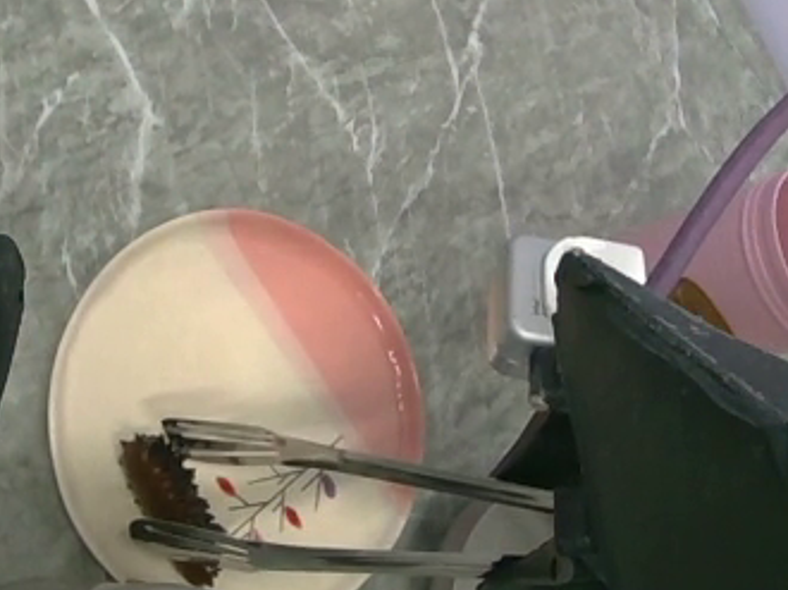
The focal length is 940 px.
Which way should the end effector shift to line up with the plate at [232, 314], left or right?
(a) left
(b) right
(a) left
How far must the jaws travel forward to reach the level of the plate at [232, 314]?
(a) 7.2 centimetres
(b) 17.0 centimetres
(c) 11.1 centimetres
(b) 17.0 centimetres
